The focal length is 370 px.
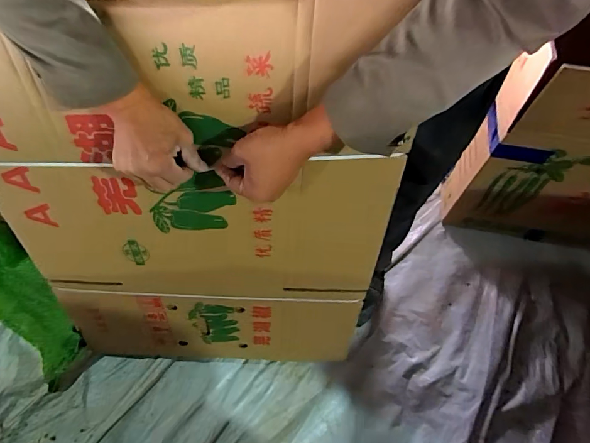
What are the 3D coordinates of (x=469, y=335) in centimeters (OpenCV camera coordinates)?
(43.8, 29.4, 100.7)

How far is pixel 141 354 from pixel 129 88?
741 millimetres

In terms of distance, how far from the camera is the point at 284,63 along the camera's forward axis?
0.44 meters

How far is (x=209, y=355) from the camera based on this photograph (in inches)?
35.56

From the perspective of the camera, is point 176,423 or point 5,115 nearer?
point 5,115

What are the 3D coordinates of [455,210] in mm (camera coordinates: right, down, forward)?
(456, -30, 1146)

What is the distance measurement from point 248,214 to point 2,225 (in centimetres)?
90.1

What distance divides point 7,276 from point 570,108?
141.1 centimetres

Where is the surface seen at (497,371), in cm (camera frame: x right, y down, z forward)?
(47.8, 36.0, 94.6)

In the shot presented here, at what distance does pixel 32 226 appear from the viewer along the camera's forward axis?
23.37 inches

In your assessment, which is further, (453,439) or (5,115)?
(453,439)

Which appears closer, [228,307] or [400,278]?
[228,307]

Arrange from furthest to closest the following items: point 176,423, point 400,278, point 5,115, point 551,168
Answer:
point 400,278
point 551,168
point 176,423
point 5,115

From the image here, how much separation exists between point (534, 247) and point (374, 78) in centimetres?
101.8

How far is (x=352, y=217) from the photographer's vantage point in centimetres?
59.0

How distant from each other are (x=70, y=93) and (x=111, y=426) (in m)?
0.79

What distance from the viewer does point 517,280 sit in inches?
42.94

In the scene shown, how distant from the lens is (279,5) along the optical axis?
0.40m

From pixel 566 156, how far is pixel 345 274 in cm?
60.5

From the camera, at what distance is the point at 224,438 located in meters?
0.85

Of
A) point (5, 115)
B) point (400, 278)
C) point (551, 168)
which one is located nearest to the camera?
point (5, 115)

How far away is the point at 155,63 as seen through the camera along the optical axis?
428mm

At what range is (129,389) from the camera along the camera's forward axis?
0.88 m
